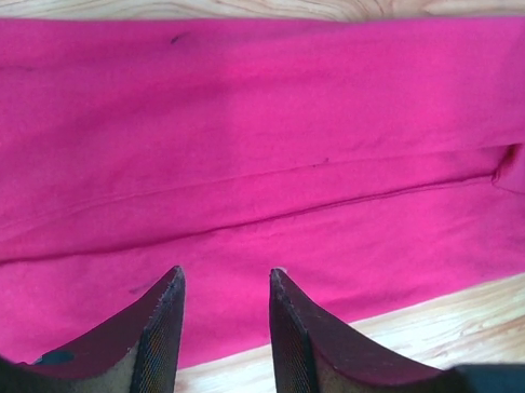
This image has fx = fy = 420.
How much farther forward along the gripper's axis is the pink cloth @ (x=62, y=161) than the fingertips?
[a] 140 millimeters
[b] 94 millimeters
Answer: b
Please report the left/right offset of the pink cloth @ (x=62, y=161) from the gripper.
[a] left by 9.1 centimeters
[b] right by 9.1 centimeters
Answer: a
